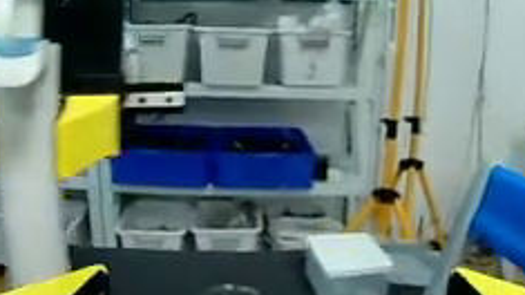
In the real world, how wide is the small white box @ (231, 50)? I'd say 0.8 feet.
